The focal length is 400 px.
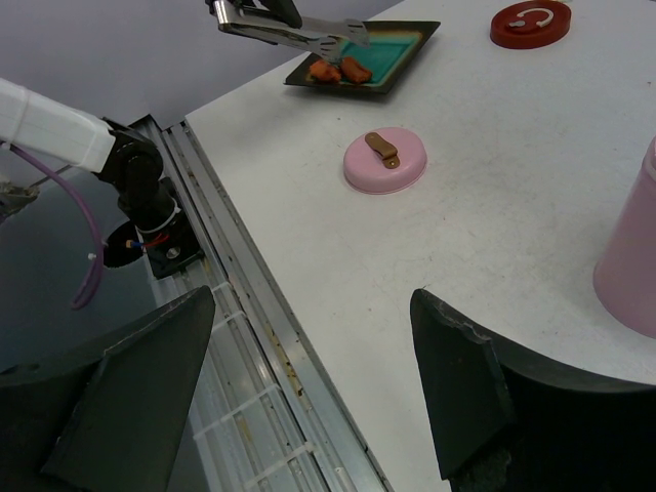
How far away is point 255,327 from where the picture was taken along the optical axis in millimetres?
444

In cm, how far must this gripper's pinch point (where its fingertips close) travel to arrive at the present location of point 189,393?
5.2

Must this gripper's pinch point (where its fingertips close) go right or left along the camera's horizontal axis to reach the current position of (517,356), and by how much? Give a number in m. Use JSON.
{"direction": "right", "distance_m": 0.047}

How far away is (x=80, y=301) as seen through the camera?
1.745 ft

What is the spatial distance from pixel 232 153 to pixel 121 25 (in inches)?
11.79

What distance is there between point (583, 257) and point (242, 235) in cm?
39.5

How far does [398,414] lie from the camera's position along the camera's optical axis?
13.61 inches

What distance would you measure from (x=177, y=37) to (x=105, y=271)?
17.79 inches

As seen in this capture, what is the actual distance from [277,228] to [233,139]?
237 mm

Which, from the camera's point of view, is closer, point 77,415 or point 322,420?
point 77,415

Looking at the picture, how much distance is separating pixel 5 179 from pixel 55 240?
0.691 feet

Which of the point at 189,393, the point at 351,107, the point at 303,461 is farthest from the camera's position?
the point at 351,107

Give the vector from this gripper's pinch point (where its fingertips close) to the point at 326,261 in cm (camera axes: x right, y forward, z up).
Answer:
(0.4, 31.7, 0.5)

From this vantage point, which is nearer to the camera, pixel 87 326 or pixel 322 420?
pixel 322 420

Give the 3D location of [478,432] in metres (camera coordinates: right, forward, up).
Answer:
(0.032, 0.084, -0.038)

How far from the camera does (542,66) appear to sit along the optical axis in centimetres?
57.8

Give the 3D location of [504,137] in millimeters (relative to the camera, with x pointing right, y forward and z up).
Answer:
(226, 511, 146)

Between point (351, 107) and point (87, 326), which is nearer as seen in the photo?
point (87, 326)

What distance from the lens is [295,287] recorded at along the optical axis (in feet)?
1.496

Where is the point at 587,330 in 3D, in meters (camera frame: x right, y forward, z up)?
(0.226, 0.346, -0.068)

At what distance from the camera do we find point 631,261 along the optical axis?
302mm

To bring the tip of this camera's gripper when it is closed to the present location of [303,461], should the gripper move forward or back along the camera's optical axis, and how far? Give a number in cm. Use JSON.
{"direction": "forward", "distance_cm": 19.7}

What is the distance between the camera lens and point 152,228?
1.806ft

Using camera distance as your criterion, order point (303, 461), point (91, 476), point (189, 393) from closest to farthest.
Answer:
point (91, 476), point (189, 393), point (303, 461)

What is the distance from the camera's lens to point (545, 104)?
530 mm

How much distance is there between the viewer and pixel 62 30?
0.641m

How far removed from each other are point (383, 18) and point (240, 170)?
18.15 inches
